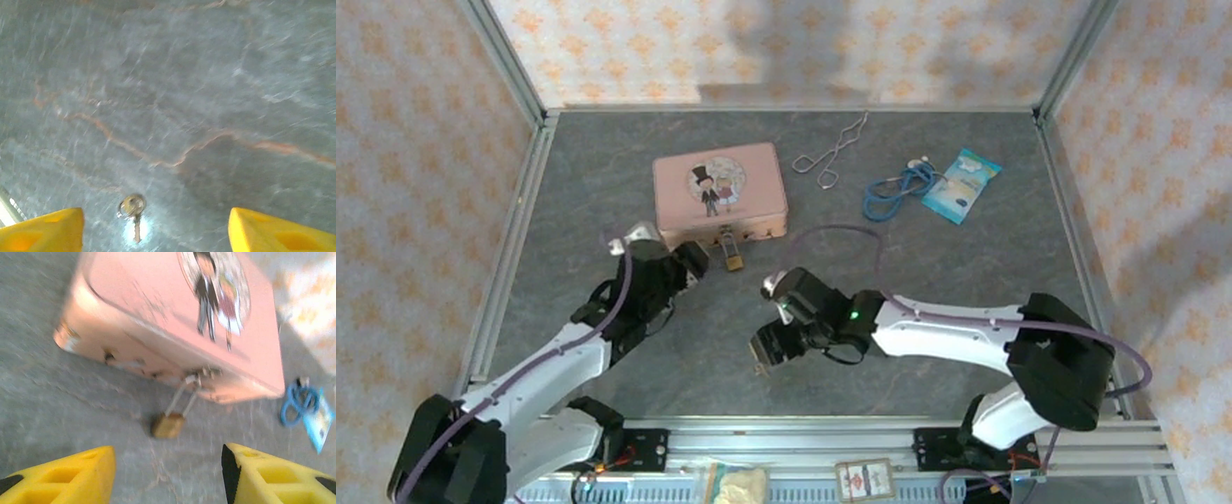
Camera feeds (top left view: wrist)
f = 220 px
Tell me the gap between the fingertips and the key at pixel 133,209.
7.4 cm.

